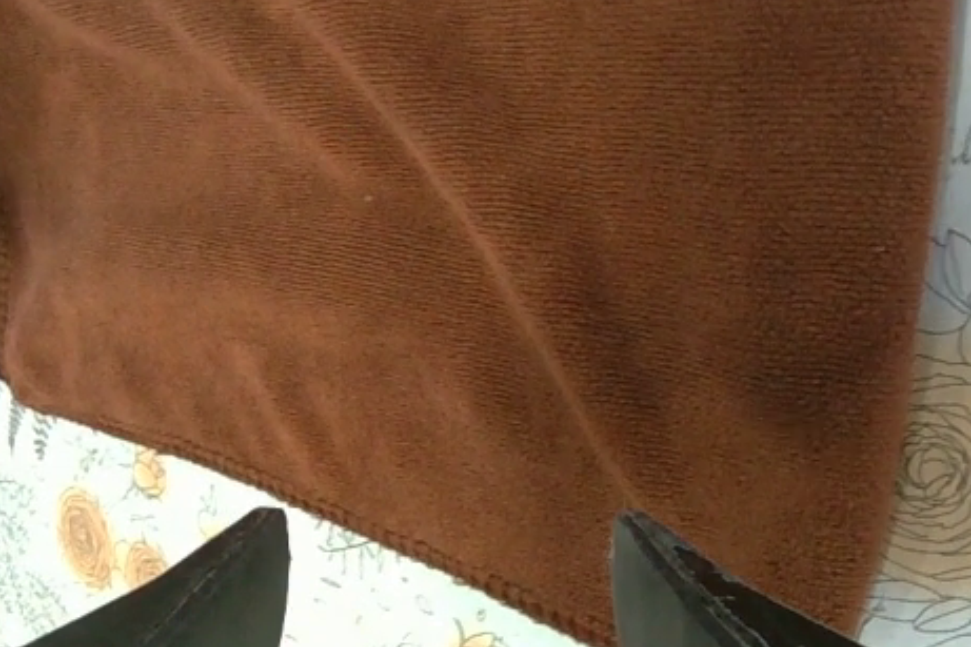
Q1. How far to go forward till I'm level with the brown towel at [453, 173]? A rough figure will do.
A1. 3 in forward.

